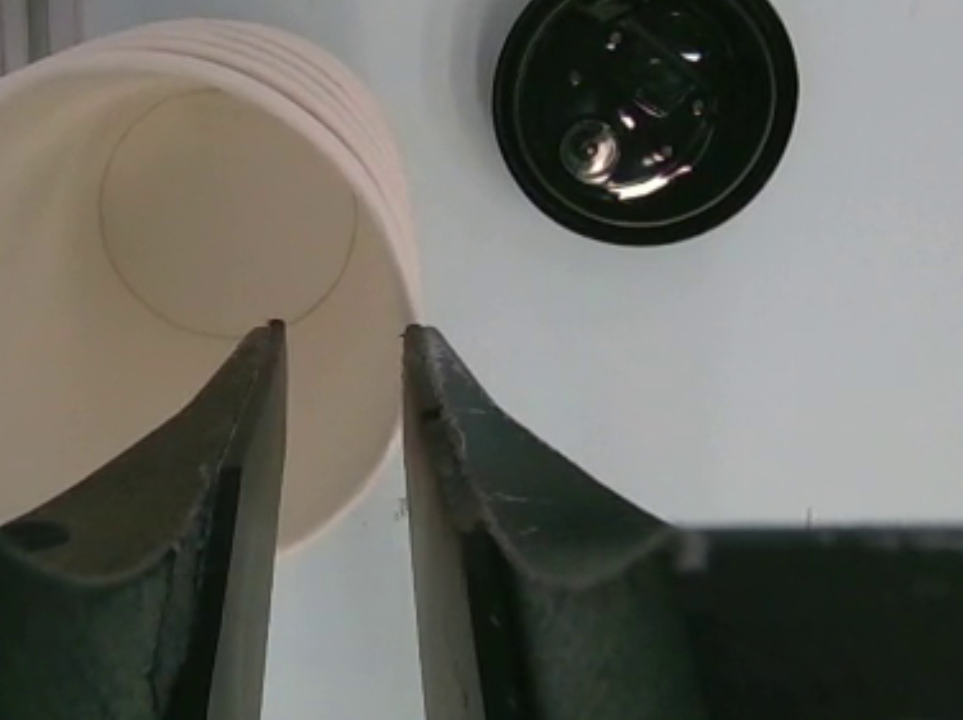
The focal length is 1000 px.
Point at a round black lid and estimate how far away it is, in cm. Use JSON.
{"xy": [644, 95], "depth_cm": 31.3}
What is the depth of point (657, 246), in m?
0.325
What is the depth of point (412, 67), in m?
0.321
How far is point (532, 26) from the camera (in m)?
0.299
